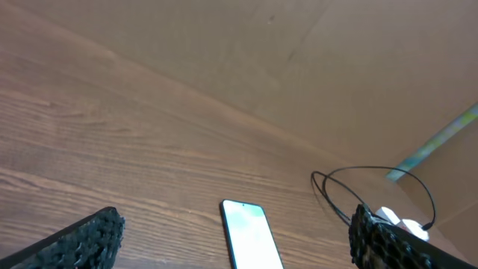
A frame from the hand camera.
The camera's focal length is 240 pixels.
Which way, up or down in its own camera frame, should the end effector shift to point directly at the phone at (251, 243)?
Down.
On which side, left or right, of the fingers is the phone at (251, 243)?
Right.
What is the depth gap between the gripper fingertips and the phone at (251, 243), along the approach direction only?
6.0 inches.
